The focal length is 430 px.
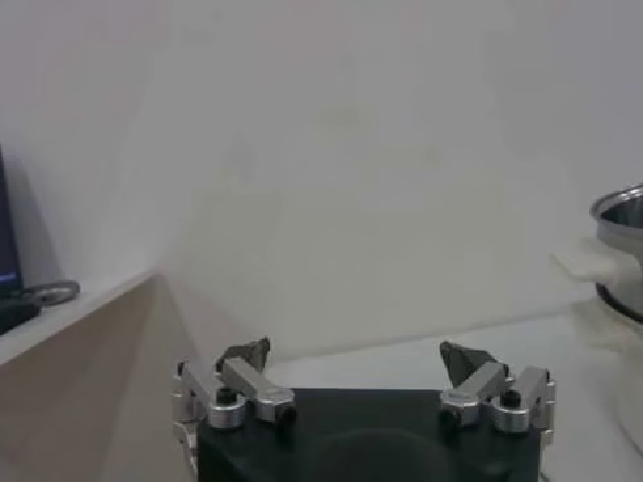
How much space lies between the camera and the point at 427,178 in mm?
660

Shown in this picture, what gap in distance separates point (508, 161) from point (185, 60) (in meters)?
0.520

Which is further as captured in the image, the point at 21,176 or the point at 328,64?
the point at 21,176

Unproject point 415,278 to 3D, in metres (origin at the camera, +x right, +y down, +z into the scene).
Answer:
(0.153, 0.060, 0.691)

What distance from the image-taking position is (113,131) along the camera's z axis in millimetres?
723

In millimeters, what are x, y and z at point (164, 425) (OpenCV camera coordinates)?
(-296, 348, 820)

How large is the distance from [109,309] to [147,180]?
25.1 cm

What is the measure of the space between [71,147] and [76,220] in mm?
124

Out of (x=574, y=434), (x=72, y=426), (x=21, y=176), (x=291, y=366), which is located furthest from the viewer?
(x=72, y=426)

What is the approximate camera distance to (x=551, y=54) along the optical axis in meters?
0.603

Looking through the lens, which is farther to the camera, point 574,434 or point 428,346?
point 428,346

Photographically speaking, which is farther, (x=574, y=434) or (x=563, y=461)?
(x=574, y=434)

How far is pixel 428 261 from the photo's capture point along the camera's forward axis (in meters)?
0.683

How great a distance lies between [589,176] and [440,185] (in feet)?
0.718

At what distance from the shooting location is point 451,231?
0.669 m

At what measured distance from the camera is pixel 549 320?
0.647 metres

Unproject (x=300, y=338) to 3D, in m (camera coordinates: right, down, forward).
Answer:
(-0.035, 0.167, 0.740)

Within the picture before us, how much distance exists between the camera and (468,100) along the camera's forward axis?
631 millimetres

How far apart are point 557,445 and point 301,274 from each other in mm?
435

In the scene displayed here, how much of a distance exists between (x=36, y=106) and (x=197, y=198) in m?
0.311

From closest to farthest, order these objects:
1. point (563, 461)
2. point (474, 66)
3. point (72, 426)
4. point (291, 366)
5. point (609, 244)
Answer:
1. point (609, 244)
2. point (563, 461)
3. point (474, 66)
4. point (291, 366)
5. point (72, 426)

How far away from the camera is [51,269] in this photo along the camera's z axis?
2.591 ft

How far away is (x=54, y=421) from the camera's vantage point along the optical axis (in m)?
0.862
